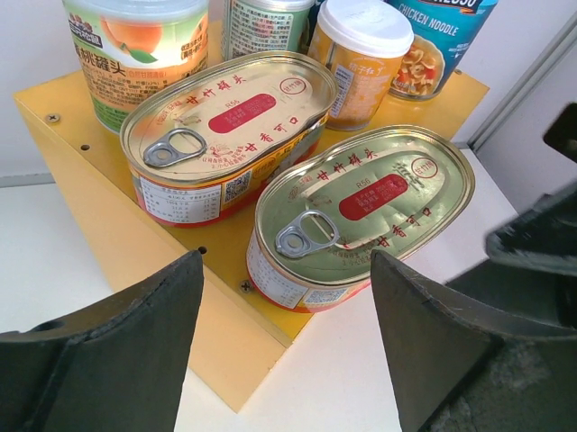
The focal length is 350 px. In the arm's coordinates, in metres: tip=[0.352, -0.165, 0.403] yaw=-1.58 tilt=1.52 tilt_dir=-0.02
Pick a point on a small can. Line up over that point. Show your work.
Small can: at (257, 26)
Where the gripper would land: (280, 275)
Error right in the image ≈ -0.023 m
Error up in the image ≈ 0.184 m
Image right, in the arm's axes = (cos(yaw), sin(yaw)) = (cos(-1.58), sin(-1.58)) = (-0.009, -1.000)
Image up, in the arm's axes = (-sin(yaw), cos(yaw)) = (1.000, -0.009)
Move = error right · image right + error up · image up = -0.023 · (-0.009, -1.000) + 0.184 · (1.000, -0.009) = (0.184, 0.021) m
Target = tip + move = (0.352, -0.165) + (0.184, 0.021) = (0.536, -0.144) m
Length of the move = √(0.184² + 0.021²) = 0.185 m
Lined up already (within 0.02 m)? 0.185 ≥ 0.02, so no
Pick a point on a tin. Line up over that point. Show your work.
Tin: at (385, 189)
Where the gripper would land: (280, 275)
Error right in the image ≈ 0.057 m
Error up in the image ≈ 0.054 m
Image right, in the arm's axes = (cos(yaw), sin(yaw)) = (cos(-1.58), sin(-1.58)) = (-0.009, -1.000)
Image up, in the arm's axes = (-sin(yaw), cos(yaw)) = (1.000, -0.009)
Move = error right · image right + error up · image up = 0.057 · (-0.009, -1.000) + 0.054 · (1.000, -0.009) = (0.053, -0.057) m
Target = tip + move = (0.352, -0.165) + (0.053, -0.057) = (0.405, -0.222) m
Length of the move = √(0.053² + (-0.057)²) = 0.078 m
Lined up already (within 0.02 m)? 0.078 ≥ 0.02, so no
